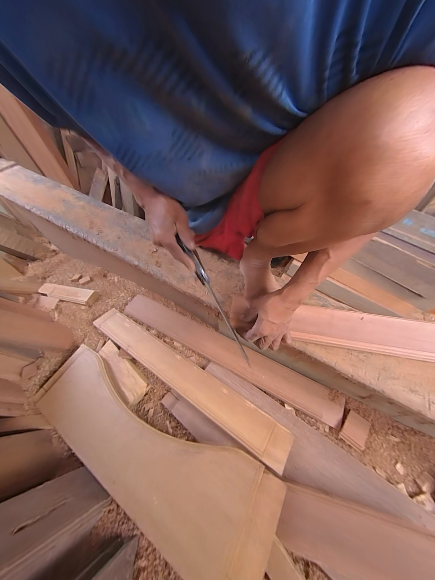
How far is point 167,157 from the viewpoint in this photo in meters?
0.273

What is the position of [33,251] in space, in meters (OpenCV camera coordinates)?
(-1.177, -0.248, 1.312)

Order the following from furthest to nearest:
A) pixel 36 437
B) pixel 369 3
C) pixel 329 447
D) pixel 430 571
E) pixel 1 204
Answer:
pixel 1 204 → pixel 36 437 → pixel 329 447 → pixel 430 571 → pixel 369 3

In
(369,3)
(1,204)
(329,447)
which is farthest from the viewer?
(1,204)

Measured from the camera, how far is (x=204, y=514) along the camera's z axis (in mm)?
377

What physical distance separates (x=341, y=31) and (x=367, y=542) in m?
0.698

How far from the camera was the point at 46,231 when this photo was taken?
4.477ft

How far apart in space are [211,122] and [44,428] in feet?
2.665

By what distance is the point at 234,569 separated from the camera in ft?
1.098

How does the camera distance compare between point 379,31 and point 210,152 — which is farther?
point 210,152

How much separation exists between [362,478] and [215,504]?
32.3 cm

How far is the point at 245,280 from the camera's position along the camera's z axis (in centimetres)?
51.5

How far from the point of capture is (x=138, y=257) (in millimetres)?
654

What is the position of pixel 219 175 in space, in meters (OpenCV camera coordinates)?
(0.004, -0.171, 0.305)

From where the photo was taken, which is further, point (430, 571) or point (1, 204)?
point (1, 204)

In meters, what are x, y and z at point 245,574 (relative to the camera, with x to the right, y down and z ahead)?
(0.045, 0.461, 0.332)

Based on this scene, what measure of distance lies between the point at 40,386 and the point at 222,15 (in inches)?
36.66

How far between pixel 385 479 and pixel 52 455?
0.794 meters

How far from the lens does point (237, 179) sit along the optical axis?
0.318 metres

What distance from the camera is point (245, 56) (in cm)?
15.8

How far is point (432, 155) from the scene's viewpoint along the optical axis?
6.29 inches

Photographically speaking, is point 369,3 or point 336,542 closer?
point 369,3

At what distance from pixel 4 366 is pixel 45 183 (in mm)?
772
